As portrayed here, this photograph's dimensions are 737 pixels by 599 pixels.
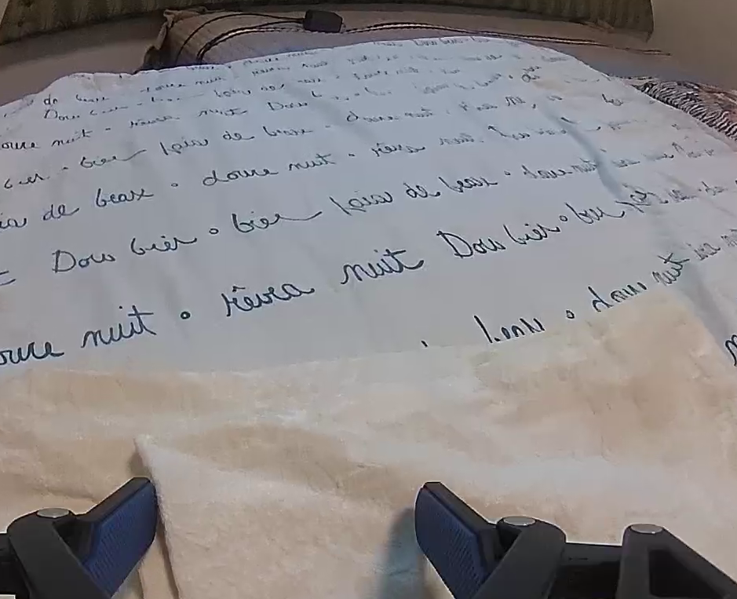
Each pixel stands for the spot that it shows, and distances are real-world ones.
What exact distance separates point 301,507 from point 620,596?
0.100 meters

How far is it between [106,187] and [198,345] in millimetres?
176

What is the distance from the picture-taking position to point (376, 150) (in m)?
0.415

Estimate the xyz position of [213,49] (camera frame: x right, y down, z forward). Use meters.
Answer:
(-0.254, -0.435, 0.924)

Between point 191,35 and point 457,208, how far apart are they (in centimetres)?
94.7

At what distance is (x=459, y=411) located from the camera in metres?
0.202

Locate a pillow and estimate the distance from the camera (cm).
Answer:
(209,34), 102.4 cm

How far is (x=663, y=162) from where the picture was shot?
477mm

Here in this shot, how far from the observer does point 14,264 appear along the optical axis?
27.3 centimetres

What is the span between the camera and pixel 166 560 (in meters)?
0.136

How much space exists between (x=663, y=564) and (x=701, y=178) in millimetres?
486

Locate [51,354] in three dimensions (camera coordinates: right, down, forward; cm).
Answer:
(-13.3, 2.1, 22.2)

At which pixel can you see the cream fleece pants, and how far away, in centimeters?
[382,423], 18.7 centimeters

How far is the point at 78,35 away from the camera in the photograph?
116.0 centimetres

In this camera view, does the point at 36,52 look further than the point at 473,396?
Yes

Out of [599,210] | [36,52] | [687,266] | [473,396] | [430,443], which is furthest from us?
[36,52]

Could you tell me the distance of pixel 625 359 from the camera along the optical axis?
0.230m

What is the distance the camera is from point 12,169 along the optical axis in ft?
1.211

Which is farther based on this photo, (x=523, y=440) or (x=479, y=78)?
(x=479, y=78)

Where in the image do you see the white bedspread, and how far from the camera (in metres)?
[304,203], 0.341 metres
